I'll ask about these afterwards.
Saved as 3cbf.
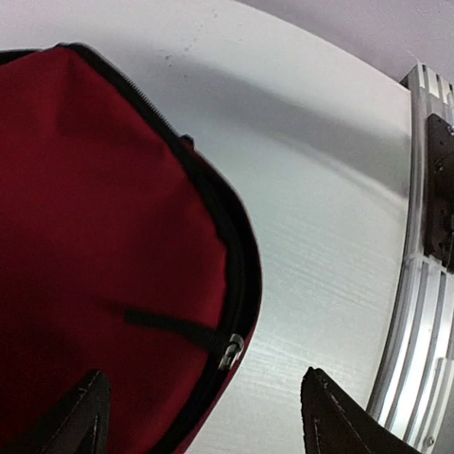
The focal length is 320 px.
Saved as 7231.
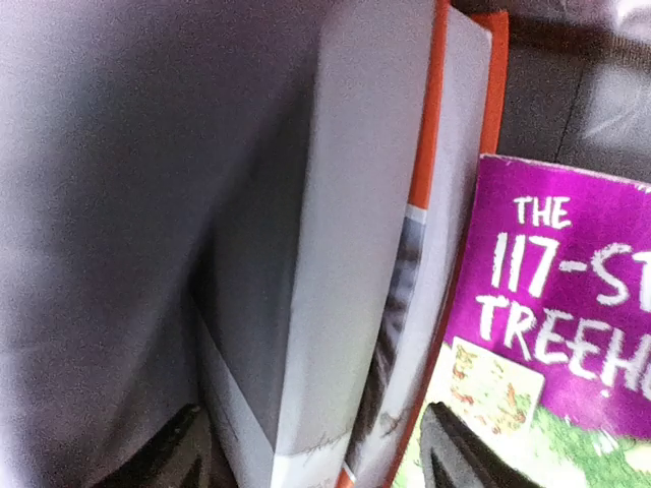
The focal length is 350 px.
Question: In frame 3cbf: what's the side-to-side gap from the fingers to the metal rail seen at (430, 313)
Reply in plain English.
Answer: About 214 millimeters to the right, I think.

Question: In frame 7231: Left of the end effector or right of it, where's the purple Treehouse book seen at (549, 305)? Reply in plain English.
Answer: Hmm, right.

